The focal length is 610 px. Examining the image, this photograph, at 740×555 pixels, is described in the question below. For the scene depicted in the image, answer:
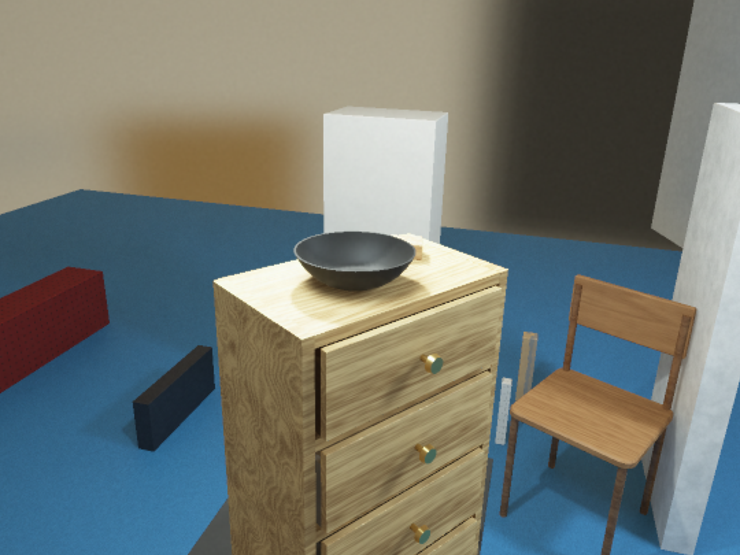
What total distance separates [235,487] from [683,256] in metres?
1.963

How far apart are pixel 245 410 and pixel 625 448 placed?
149.2 cm

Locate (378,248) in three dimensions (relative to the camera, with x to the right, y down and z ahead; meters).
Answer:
(0.013, -0.044, 0.930)

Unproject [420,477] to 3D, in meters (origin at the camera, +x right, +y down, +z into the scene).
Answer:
(0.075, 0.300, 0.928)

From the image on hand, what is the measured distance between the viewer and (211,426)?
2773 mm

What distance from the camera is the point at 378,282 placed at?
2.678 feet

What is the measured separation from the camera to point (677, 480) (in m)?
2.049

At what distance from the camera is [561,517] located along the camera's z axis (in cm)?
229.8

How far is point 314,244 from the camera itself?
0.912 meters

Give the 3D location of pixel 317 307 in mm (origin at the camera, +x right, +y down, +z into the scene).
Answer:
(-68, 39, 792)

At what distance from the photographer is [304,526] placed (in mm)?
811

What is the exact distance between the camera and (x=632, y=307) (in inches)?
84.43

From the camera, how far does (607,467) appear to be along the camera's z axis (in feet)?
8.406

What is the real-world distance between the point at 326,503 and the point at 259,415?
0.146m

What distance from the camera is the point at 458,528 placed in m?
1.064

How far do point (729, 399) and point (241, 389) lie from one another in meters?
1.675
